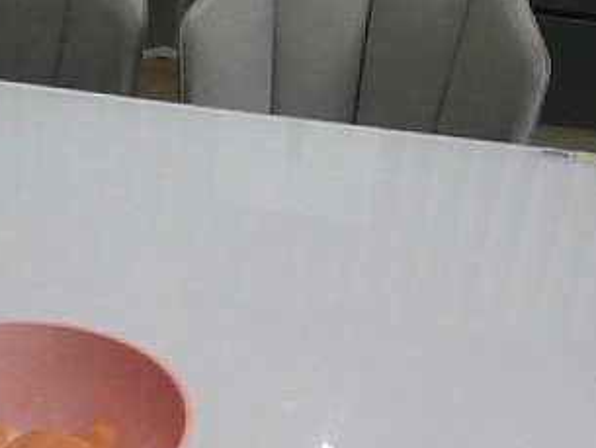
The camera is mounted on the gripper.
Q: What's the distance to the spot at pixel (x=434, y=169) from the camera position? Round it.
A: Maybe 82 cm.
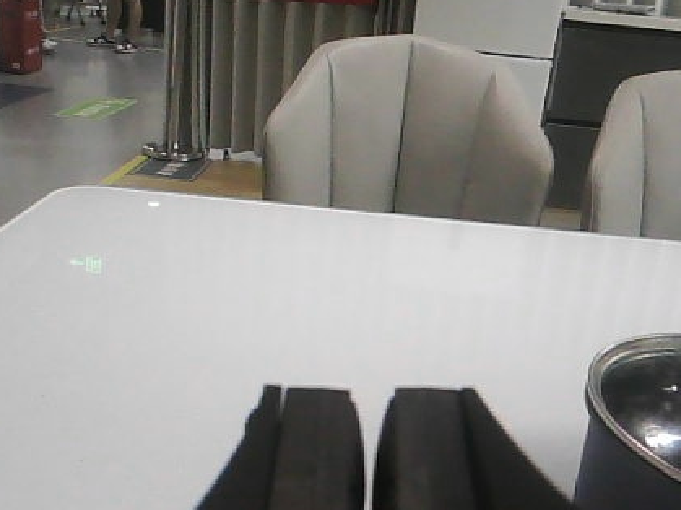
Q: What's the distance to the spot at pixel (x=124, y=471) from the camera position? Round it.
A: Maybe 44 cm.
